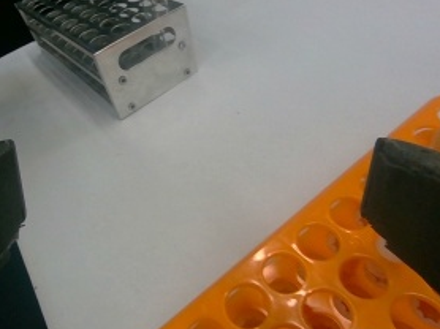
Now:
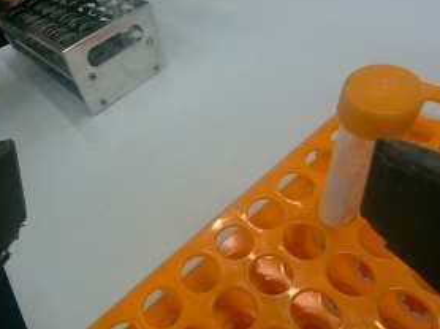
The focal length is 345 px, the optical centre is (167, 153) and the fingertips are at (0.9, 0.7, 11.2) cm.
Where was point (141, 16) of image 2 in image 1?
[175, 19]
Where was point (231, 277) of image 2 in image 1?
[282, 313]
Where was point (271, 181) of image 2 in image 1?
[322, 205]
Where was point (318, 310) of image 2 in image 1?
out of view
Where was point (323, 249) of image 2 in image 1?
[386, 289]
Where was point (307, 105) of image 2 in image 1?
[351, 118]
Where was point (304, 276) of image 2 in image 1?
[366, 318]
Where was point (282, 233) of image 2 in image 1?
[338, 267]
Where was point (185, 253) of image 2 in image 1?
[231, 282]
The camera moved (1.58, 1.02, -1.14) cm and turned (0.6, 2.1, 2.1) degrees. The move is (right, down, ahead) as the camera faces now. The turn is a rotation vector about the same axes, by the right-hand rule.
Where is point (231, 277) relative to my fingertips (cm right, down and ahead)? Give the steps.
Same point in image 1: (282, 313)
Lens distortion: small
Without the rotation = (282, 313) rotated by (-0.6, -2.1, -2.1) degrees = (274, 311)
Parallax in x = 274 - 231 = 43 px
Pixels from centre = 274 - 167 = 107 px
Depth = (focal length * move right - pixels from centre * move ahead) / parallax = (345 * 1.58 - 107 * (-1.14)) / 43 = (545.1 - (-121.98)) / 43 = 667.08 / 43 = 15.5 cm
Right of the camera = (x - centre x) * depth / focal length = (231 - 167) * 15.5 / 345 = 2.9 cm
Down from the camera = (y - centre y) * depth / focal length = (277 - 153) * 15.5 / 345 = 5.6 cm
Offset = (right, down, depth) - fingertips = (2.9, 5.6, 15.5) - (0.9, 0.7, 11.2) = (2.0, 4.9, 4.3) cm
Would closing now pinch that exact spot? no
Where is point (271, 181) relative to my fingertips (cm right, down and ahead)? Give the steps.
Same point in image 1: (322, 205)
Lens distortion: small
Without the rotation = (322, 205) rotated by (-0.6, -2.1, -2.1) degrees = (309, 202)
Parallax in x = 309 - 271 = 38 px
Pixels from centre = 309 - 167 = 142 px
Depth = (focal length * move right - pixels from centre * move ahead) / parallax = (345 * 1.58 - 142 * (-1.14)) / 38 = (545.1 - (-161.88)) / 38 = 706.98 / 38 = 18.6 cm
Right of the camera = (x - centre x) * depth / focal length = (271 - 167) * 18.6 / 345 = 5.6 cm
Down from the camera = (y - centre y) * depth / focal length = (181 - 153) * 18.6 / 345 = 1.5 cm
Offset = (right, down, depth) - fingertips = (5.6, 1.5, 18.6) - (0.9, 0.7, 11.2) = (4.7, 0.8, 7.4) cm
Would closing now pinch that exact spot? no
